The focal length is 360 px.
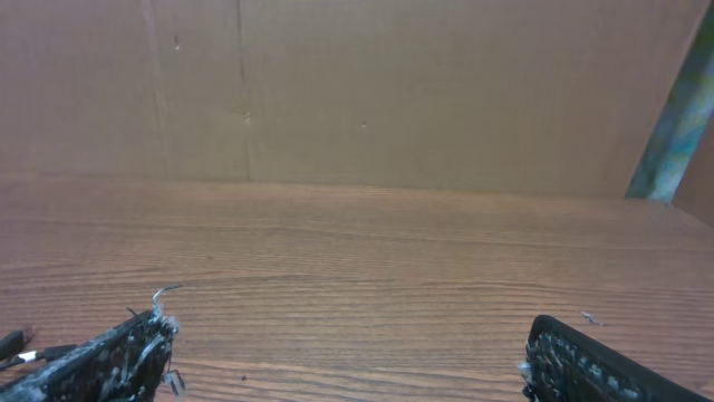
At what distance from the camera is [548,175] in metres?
0.611

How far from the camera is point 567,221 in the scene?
526 mm

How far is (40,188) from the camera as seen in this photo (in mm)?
584

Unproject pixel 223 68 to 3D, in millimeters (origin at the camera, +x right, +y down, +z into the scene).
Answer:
(-202, -201, 558)

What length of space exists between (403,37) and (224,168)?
0.361 m

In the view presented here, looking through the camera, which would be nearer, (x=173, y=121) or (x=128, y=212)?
(x=128, y=212)

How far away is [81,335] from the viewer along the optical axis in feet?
1.037

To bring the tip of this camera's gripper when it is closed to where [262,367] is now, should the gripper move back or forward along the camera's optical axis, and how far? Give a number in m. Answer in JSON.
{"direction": "forward", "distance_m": 0.198}

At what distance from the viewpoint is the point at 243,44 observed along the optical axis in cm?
54.2

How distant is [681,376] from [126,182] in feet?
2.448

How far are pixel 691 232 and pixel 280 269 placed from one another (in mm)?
566

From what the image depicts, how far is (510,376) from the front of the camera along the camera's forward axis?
289mm

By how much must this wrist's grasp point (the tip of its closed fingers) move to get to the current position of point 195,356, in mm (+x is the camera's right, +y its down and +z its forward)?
(-132, 97, 205)

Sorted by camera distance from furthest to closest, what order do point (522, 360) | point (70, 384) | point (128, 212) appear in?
point (128, 212) → point (522, 360) → point (70, 384)

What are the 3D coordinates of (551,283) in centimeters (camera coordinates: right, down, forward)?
(21.8, 9.3, 39.8)

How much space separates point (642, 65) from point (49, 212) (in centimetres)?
88.6

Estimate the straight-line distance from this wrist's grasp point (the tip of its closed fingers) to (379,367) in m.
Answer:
0.227

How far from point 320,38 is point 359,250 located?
0.318 m

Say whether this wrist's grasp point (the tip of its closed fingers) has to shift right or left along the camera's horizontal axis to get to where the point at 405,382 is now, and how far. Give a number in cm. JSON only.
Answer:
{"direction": "right", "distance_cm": 4.1}

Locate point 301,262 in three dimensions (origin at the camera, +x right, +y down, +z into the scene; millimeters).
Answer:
(-61, 74, 421)

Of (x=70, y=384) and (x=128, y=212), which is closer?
(x=70, y=384)

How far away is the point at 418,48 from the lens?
1.755 ft

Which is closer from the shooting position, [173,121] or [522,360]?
[522,360]

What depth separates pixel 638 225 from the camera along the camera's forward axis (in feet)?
1.710

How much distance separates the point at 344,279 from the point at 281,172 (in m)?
0.289

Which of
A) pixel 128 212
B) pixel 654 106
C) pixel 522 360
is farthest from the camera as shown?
pixel 654 106

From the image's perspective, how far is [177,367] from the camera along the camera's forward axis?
0.951 feet
